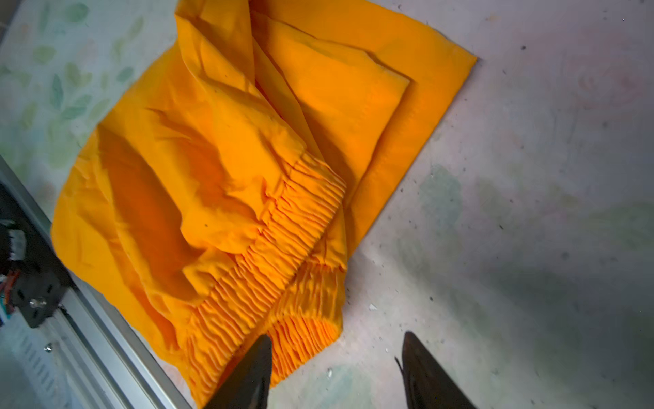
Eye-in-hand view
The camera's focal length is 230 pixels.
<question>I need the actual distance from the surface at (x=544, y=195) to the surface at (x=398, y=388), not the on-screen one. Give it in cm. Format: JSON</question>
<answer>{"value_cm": 16.7}</answer>
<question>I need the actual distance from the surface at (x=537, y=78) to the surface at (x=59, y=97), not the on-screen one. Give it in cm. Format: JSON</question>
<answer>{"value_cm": 51.8}</answer>
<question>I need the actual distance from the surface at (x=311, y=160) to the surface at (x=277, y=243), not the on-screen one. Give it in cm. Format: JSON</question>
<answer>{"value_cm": 5.8}</answer>
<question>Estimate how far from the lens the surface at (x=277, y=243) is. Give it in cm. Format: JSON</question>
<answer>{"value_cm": 15.6}</answer>
